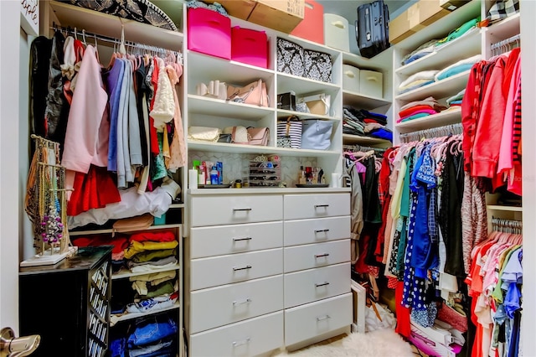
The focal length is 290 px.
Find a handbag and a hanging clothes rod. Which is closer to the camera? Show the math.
Handbag: pixel (249, 94), depth: about 199.0 cm
Hanging clothes rod: pixel (114, 40), depth: about 166.0 cm
Compare the depths: 166.0 < 199.0
Closer: hanging clothes rod
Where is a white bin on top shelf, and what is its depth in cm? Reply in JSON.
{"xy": [337, 32], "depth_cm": 224.6}
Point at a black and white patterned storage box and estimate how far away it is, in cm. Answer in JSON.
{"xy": [290, 58], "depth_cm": 208.4}
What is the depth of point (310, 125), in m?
2.184
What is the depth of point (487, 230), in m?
1.611
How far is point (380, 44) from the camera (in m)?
2.240
